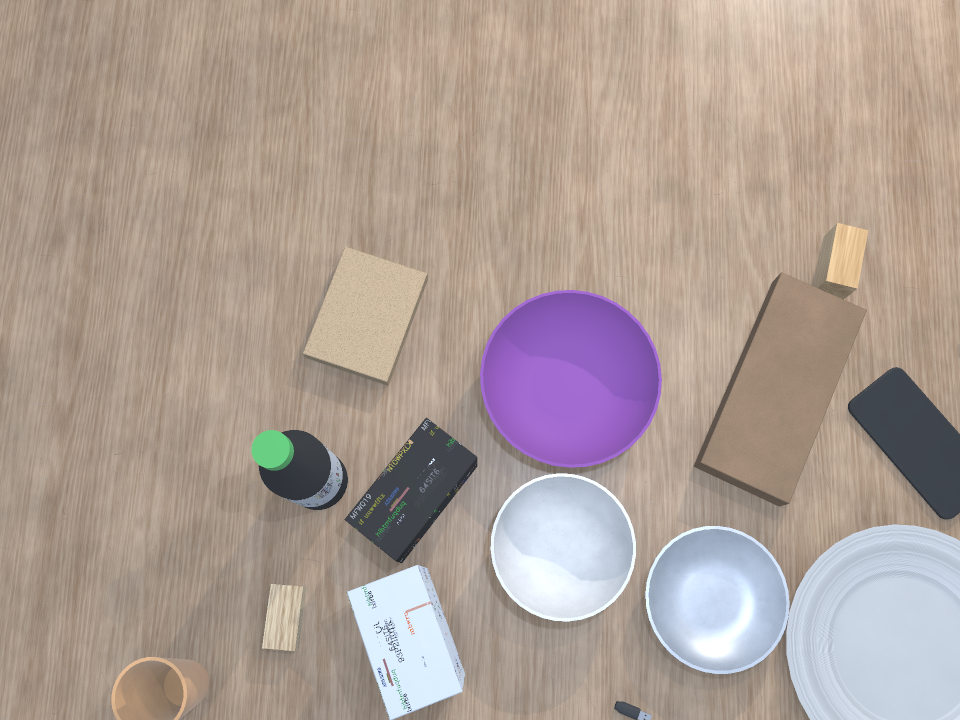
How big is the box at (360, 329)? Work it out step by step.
Physical span ~ 12.4 cm
Edges: (345, 370), (386, 260)
Apparent span = sqrt((386 - 345)**2 + (370 - 260)**2) = 117 px
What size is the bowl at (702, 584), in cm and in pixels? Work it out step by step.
Physical span ~ 13.8 cm
Edges: (664, 547), (770, 652)
Apparent span = sqrt((770 - 664)**2 + (652 - 547)**2) = 149 px
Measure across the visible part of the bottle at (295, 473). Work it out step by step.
Physical span ~ 5.7 cm
Edges: (285, 497), (313, 436)
Apparent span = sqrt((313 - 285)**2 + (497 - 436)**2) = 67 px
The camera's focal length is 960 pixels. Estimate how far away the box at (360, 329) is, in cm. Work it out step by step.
Distance = focal length * physical span / apparent span = 960 * 12.4 / 117 = 101.7 cm
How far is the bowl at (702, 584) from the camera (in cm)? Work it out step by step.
Distance = focal length * physical span / apparent span = 960 * 13.8 / 149 = 88.9 cm
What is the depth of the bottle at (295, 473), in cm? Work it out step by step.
Distance = focal length * physical span / apparent span = 960 * 5.7 / 67 = 81.7 cm
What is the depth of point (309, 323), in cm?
101.4
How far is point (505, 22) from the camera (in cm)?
109.6
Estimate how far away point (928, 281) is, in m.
1.026
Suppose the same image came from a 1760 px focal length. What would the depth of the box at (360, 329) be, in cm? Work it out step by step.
Distance = focal length * physical span / apparent span = 1760 * 12.4 / 117 = 186.5 cm
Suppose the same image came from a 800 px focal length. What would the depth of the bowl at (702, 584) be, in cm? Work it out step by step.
Distance = focal length * physical span / apparent span = 800 * 13.8 / 149 = 74.1 cm
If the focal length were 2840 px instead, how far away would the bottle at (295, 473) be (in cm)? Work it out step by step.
Distance = focal length * physical span / apparent span = 2840 * 5.7 / 67 = 241.6 cm
